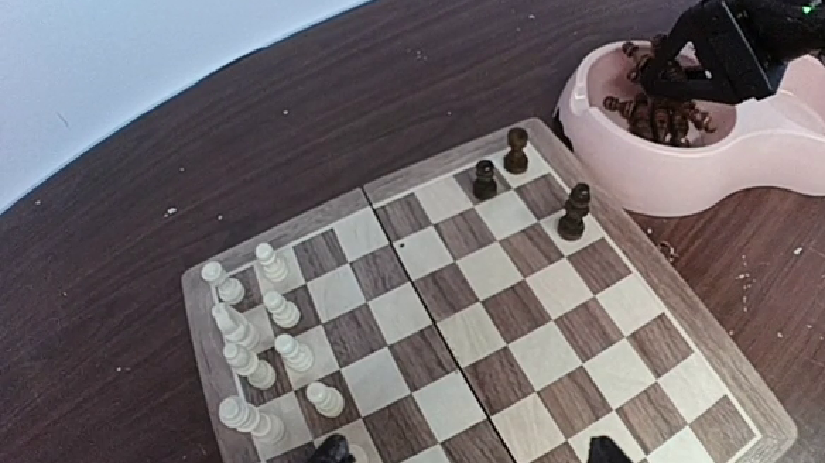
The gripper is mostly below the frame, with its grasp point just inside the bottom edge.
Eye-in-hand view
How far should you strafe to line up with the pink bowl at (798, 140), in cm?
25.7 cm to the right
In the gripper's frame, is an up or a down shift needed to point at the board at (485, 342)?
Down
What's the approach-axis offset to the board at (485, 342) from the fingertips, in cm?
13.9 cm
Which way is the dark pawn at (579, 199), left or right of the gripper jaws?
Right
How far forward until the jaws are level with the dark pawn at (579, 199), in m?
0.181 m
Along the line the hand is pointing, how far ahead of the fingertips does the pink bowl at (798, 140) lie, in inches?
9.5 in
